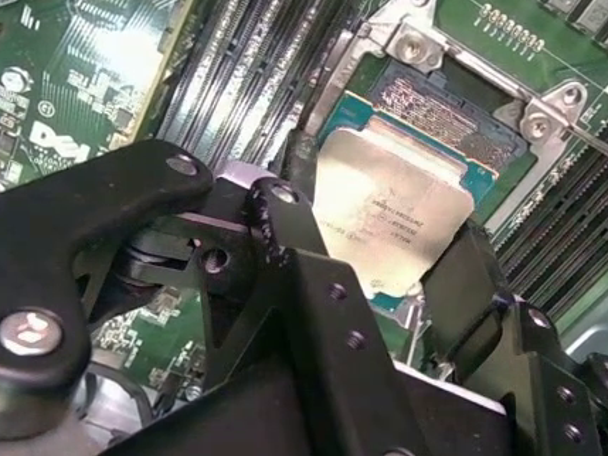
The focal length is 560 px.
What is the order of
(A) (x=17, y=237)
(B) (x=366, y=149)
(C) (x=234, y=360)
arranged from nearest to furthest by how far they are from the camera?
(A) (x=17, y=237), (C) (x=234, y=360), (B) (x=366, y=149)

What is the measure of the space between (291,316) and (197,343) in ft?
0.52

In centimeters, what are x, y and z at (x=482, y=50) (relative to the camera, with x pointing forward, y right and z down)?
(16.3, 5.3, -5.3)

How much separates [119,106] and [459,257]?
0.12 m

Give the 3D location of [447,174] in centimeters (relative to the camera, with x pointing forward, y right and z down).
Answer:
(14.2, 3.7, -1.4)

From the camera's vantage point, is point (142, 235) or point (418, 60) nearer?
point (142, 235)

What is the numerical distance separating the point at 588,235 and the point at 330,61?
10.7 cm

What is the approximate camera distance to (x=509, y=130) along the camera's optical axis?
17.1 cm

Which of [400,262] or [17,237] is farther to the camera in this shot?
[400,262]

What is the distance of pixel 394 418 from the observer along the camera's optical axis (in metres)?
0.07

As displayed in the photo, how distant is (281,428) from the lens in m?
0.07

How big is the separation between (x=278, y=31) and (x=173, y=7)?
3.1 cm

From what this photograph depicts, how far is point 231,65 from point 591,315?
0.518ft

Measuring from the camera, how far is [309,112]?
17.6 cm

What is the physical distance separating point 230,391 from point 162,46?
12.9 cm

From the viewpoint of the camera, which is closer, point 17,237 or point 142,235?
point 17,237

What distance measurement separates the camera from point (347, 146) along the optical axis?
13.7cm

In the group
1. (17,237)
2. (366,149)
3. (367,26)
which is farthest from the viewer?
(367,26)

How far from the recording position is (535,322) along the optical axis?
11.4cm

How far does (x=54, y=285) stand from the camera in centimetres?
6.9

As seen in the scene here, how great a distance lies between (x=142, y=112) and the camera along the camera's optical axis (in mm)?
146

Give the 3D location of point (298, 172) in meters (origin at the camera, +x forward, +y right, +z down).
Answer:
(0.129, -0.001, -0.013)

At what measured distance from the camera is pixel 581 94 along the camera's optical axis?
0.541 ft
